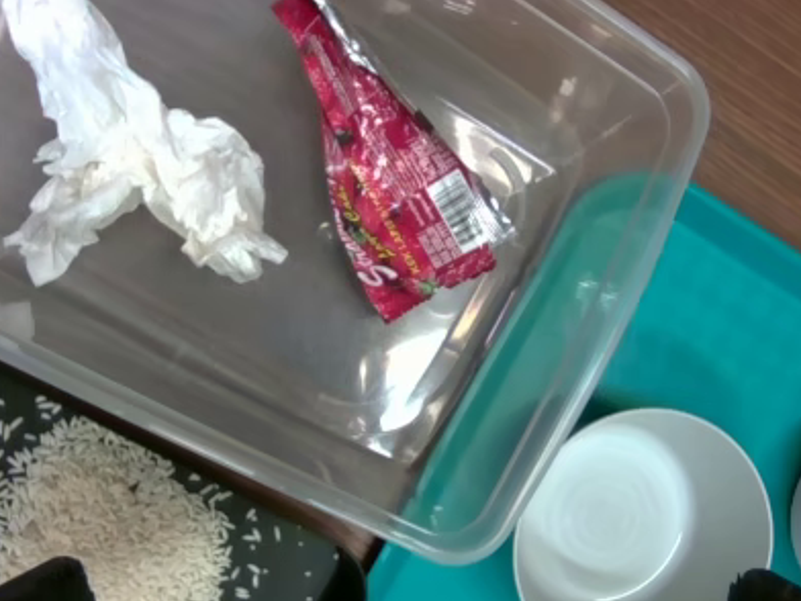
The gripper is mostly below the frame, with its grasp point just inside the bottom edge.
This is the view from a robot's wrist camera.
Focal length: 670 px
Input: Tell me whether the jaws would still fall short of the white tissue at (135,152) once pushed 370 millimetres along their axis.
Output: Nope.
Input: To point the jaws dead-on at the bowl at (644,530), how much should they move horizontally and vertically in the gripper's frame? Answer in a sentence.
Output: In the gripper frame, pointing the fingers straight at the bowl at (644,530) calls for a shift of 117 millimetres to the right and 150 millimetres down.
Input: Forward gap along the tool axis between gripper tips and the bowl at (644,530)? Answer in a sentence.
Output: Counting only the direction the gripper points, the bowl at (644,530) is ahead of the jaw tips by 190 millimetres.
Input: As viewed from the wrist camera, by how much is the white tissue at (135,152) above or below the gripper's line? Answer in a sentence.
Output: In the tool frame, the up-or-down offset from the tool line to the white tissue at (135,152) is 35 millimetres up.
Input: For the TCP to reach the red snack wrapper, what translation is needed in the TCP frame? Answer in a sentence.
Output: From the current fingertip position, the red snack wrapper is reached by moving 3 millimetres to the right, 3 millimetres up and 211 millimetres forward.
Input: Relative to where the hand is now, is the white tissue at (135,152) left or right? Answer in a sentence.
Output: Aligning the TCP with the white tissue at (135,152) requires a shift to the left.
